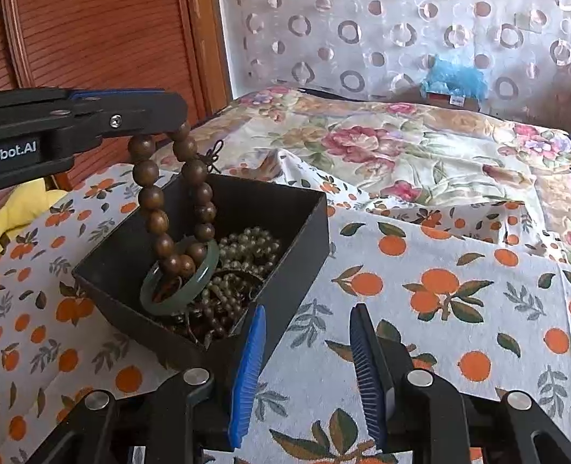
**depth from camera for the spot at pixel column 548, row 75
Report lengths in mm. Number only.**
1261

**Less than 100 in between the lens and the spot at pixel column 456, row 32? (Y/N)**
Y

